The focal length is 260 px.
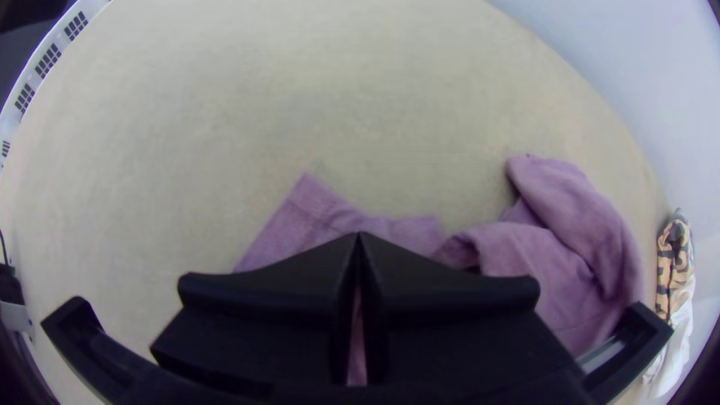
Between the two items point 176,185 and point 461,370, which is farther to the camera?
point 176,185

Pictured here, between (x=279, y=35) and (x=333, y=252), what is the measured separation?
0.178m

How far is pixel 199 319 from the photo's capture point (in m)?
0.034

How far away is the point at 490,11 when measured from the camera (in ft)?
0.792

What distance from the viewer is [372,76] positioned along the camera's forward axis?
0.565 feet

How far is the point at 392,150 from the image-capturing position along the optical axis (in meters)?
0.153

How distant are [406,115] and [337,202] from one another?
73 mm

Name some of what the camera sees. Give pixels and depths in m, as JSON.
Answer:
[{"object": "shirt", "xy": [569, 263], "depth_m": 0.091}]

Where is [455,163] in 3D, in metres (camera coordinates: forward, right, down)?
(0.156, 0.060, -0.005)

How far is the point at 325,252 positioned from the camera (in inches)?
2.85

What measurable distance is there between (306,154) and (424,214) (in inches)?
2.98

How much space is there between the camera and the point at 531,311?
0.037 m

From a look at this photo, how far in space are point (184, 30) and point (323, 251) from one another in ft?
0.799

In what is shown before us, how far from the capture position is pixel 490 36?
0.714 ft

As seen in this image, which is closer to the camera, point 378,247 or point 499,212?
point 378,247

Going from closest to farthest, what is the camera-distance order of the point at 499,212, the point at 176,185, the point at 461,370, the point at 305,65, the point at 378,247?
the point at 461,370 → the point at 378,247 → the point at 176,185 → the point at 499,212 → the point at 305,65

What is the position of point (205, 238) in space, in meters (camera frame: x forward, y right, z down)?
(0.120, -0.086, 0.036)

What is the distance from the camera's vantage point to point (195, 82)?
154mm
